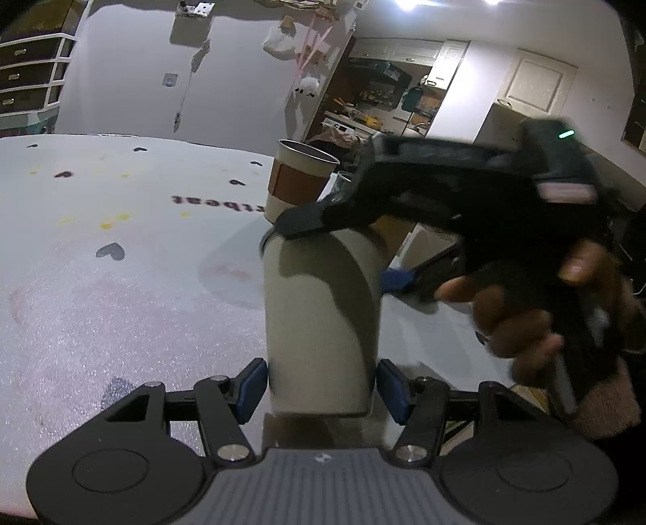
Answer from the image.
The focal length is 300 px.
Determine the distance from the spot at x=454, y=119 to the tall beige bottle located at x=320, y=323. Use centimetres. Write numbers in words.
two hundred twelve centimetres

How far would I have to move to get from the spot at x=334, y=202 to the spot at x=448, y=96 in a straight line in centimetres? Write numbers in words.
two hundred twenty-three centimetres

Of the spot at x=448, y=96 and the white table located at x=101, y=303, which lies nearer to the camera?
the white table located at x=101, y=303

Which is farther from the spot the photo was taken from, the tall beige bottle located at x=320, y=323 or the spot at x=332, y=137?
the spot at x=332, y=137

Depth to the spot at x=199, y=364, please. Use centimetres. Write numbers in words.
eighteen centimetres

